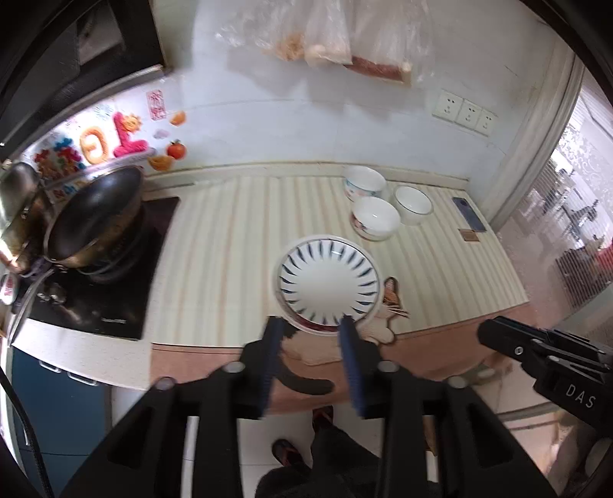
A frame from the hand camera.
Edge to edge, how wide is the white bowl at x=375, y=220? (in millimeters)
About 113 millimeters.
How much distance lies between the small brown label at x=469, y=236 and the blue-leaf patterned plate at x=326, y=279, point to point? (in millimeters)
About 487 millimeters.
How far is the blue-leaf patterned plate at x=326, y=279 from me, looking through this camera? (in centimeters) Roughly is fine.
About 46 centimeters.
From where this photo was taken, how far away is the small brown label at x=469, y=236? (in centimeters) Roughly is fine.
About 60 centimeters.
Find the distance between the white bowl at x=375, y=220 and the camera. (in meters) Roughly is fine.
About 0.52 meters.
